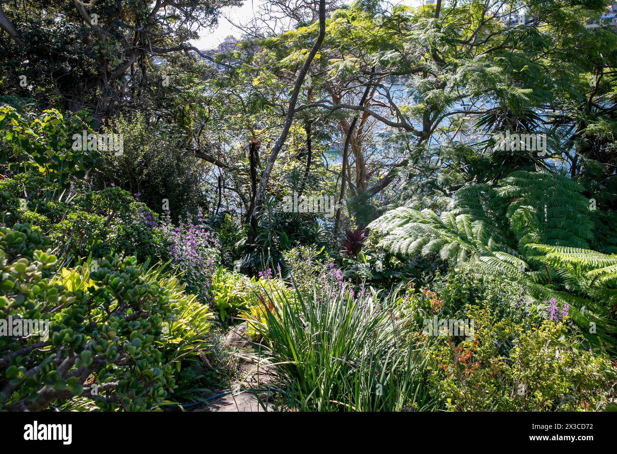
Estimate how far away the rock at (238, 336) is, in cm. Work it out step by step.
Opposite edges: (242, 322), (242, 346)
True size ≈ 22.4 cm
Apparent size = 346 - 322 = 24 px
Focal length ≈ 420 px
Distance from the camera = focal length · true size / apparent size = 420 · 22.4 / 24 = 392.0 cm
